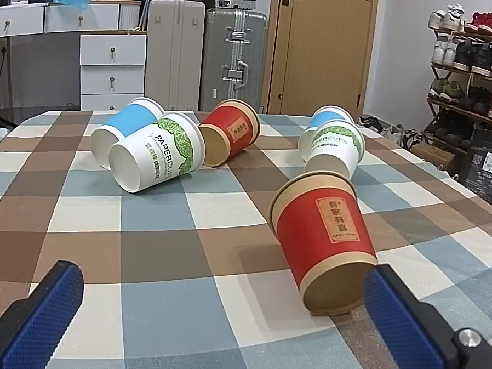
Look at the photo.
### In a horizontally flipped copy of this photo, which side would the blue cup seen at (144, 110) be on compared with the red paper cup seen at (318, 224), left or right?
right

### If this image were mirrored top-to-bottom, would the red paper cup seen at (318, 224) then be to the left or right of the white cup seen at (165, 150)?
right

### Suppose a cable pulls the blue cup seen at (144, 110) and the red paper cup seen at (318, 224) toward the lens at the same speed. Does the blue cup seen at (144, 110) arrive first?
no

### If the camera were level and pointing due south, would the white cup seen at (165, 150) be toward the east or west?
east

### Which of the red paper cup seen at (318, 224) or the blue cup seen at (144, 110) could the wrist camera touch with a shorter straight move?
the red paper cup

